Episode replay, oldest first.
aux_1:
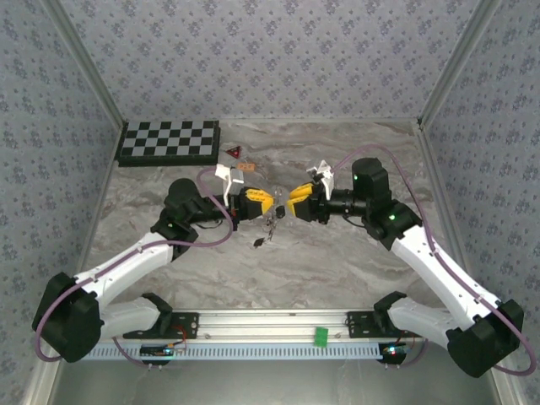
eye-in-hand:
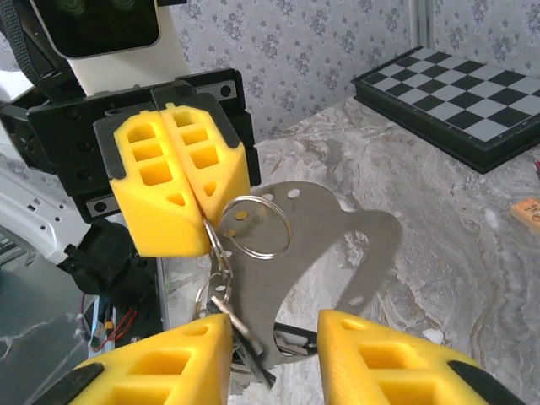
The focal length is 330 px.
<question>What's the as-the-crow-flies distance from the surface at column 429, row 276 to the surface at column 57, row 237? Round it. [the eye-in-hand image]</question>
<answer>45 centimeters</answer>
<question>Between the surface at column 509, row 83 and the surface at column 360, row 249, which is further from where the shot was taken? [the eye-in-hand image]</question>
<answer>the surface at column 509, row 83</answer>
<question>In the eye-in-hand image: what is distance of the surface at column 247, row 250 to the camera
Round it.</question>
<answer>12 centimeters</answer>
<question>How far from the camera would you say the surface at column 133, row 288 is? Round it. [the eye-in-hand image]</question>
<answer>48 centimeters</answer>
